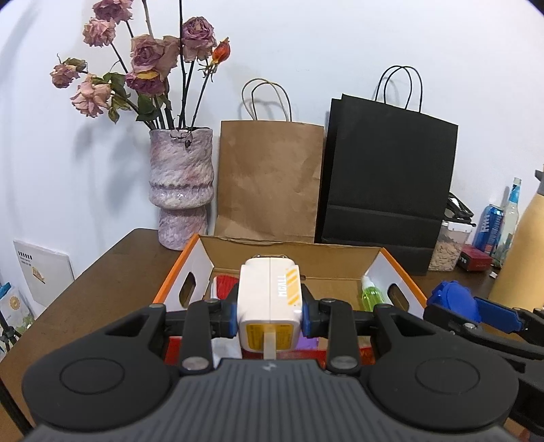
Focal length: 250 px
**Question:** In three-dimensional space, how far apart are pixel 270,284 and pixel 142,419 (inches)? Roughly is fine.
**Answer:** 4 inches

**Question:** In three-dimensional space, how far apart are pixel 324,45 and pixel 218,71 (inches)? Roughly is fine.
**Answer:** 9 inches

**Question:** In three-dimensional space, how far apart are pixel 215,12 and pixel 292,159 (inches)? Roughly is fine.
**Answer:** 16 inches

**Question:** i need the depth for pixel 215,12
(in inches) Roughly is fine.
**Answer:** 16 inches

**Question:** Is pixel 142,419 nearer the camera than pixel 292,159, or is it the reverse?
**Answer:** pixel 142,419

